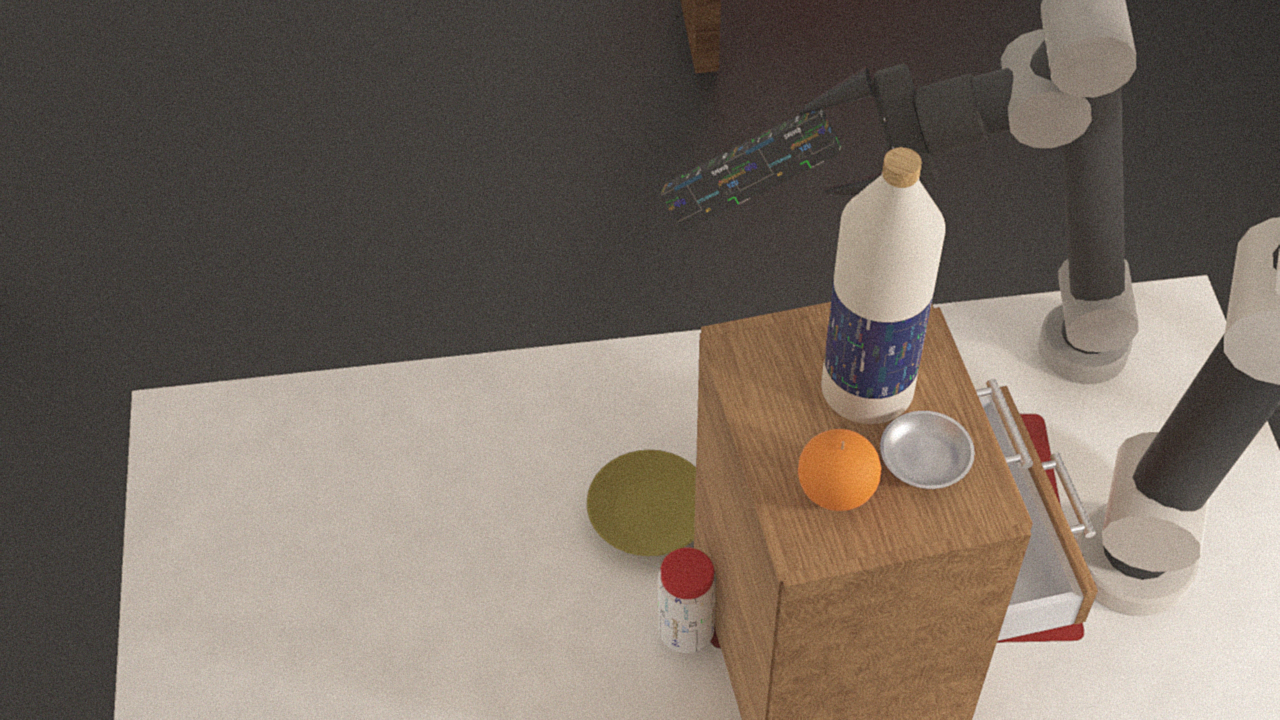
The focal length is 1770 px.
camera range to the jar @ (686, 600): 1.90 meters
distance the box @ (751, 168) to the plate @ (644, 502): 0.42 meters
the surface at (333, 562) camera depth: 2.07 meters
the plate @ (644, 502) depth from viewpoint: 2.11 meters
the bowl @ (927, 449)-the box @ (751, 168) closer to camera: the bowl
depth reading for the surface at (926, 302): 1.54 meters
